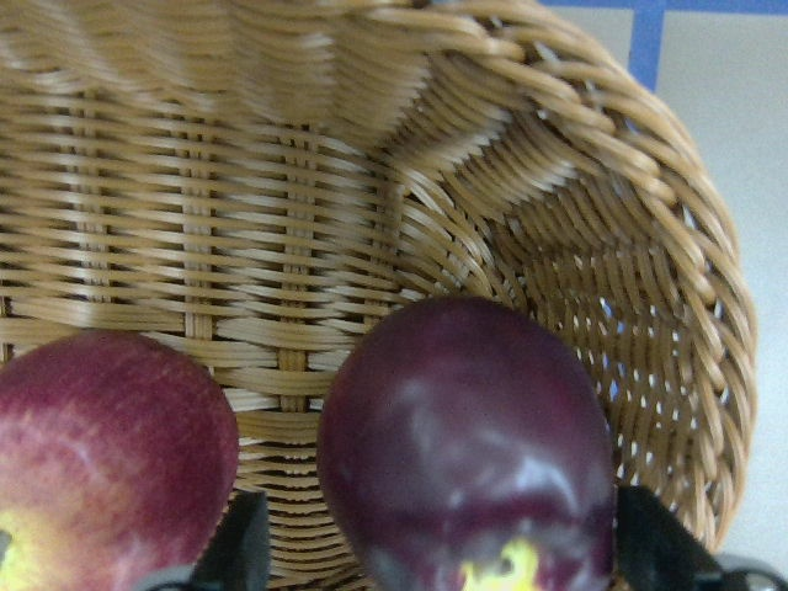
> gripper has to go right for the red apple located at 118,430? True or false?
False.
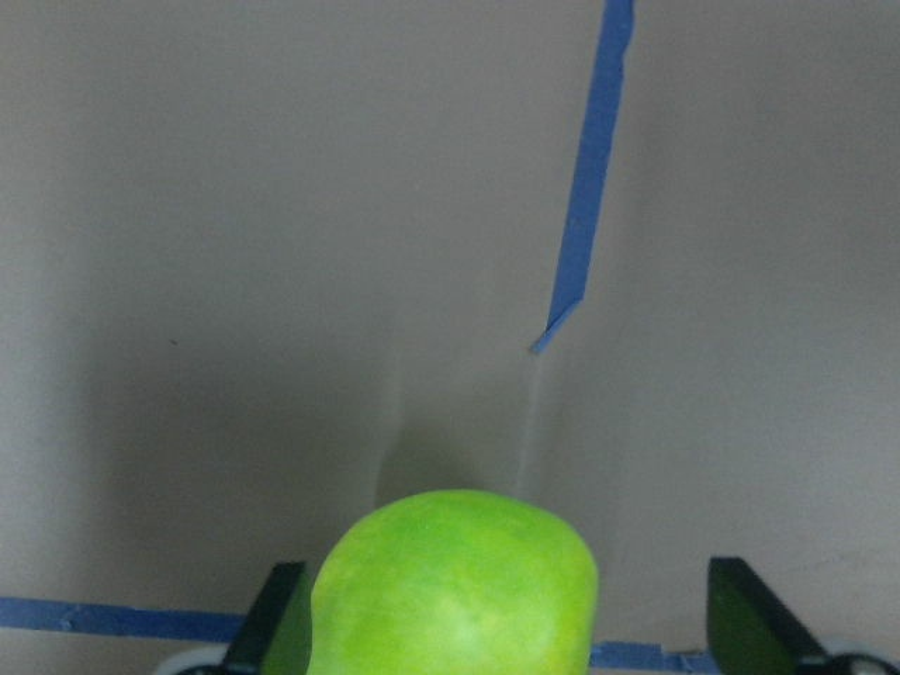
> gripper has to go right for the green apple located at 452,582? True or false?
False.
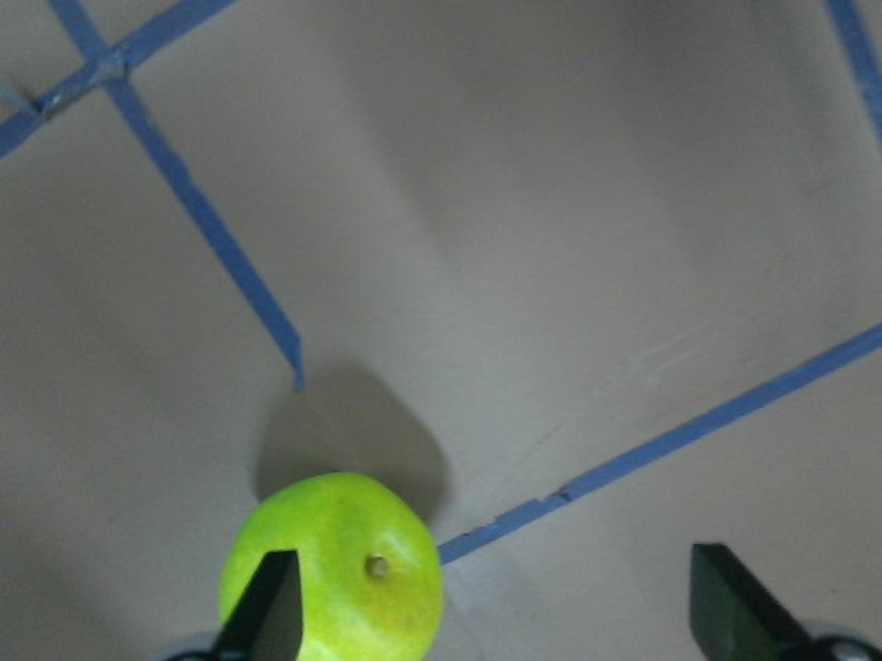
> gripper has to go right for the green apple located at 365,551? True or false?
False.
